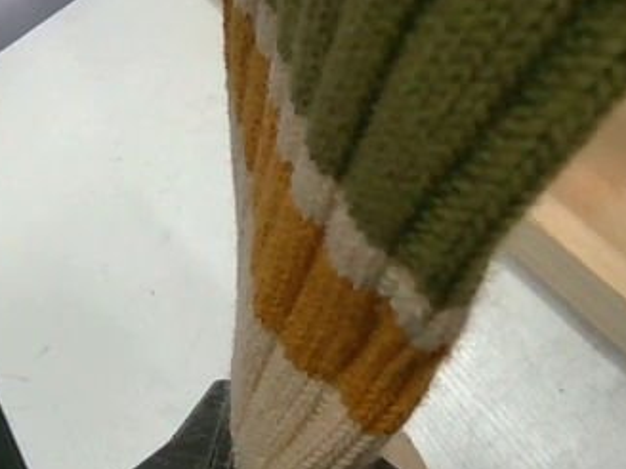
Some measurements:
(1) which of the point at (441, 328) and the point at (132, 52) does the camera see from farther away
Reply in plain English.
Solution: Measured from the camera, the farther of the point at (441, 328) and the point at (132, 52) is the point at (132, 52).
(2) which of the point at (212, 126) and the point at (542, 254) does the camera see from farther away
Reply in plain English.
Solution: Measured from the camera, the farther of the point at (212, 126) and the point at (542, 254) is the point at (212, 126).
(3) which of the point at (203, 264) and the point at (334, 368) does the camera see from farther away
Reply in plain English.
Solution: Measured from the camera, the farther of the point at (203, 264) and the point at (334, 368) is the point at (203, 264).
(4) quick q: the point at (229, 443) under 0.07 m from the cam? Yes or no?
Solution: no
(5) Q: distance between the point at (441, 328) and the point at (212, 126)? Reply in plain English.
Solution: As the crow flies, the point at (441, 328) to the point at (212, 126) is 0.407 m.
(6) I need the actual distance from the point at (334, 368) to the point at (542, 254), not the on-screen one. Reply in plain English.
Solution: The direct distance between the point at (334, 368) and the point at (542, 254) works out to 0.291 m.
